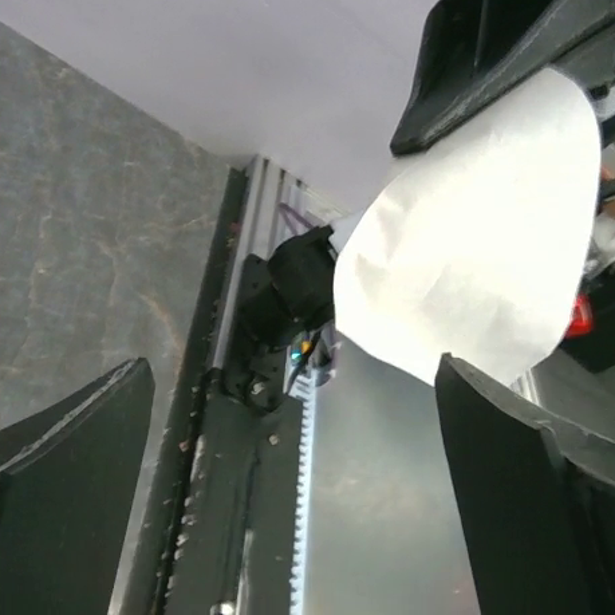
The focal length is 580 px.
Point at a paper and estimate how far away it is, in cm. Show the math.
Pixel: (462, 256)
Opposite edges: (402, 368), (582, 92)
Span in the image = √((582 - 402)² + (368 - 92)²) = 330 px
Physical span ≈ 10.1 cm
Depth = focal length × physical span / span in the image = 580 × 10.1 / 330 = 17.8 cm
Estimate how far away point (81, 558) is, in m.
0.099
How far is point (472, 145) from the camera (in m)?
0.183
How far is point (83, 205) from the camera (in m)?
0.594
